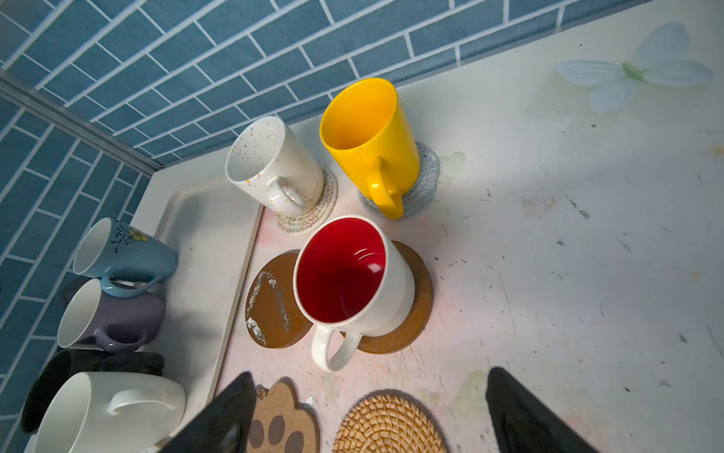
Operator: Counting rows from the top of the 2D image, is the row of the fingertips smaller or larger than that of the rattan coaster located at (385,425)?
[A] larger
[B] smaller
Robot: B
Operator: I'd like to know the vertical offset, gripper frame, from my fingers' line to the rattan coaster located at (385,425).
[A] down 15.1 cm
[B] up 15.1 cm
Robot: A
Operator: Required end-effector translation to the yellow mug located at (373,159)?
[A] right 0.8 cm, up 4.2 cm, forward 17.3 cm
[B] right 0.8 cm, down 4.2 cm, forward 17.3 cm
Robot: A
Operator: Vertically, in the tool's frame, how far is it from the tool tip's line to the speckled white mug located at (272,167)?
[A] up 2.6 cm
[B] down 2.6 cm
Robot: A
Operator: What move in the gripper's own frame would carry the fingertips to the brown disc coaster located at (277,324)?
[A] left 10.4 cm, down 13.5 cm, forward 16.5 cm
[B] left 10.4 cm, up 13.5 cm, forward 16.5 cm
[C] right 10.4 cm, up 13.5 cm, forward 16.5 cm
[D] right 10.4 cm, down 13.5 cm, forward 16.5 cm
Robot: A
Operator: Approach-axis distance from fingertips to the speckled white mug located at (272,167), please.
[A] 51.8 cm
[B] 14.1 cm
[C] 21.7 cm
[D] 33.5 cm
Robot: C
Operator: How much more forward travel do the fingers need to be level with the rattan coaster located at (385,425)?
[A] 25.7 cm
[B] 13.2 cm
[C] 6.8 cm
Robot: C
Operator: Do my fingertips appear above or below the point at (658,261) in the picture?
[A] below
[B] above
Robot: A
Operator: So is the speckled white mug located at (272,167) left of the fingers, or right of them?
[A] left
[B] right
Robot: A
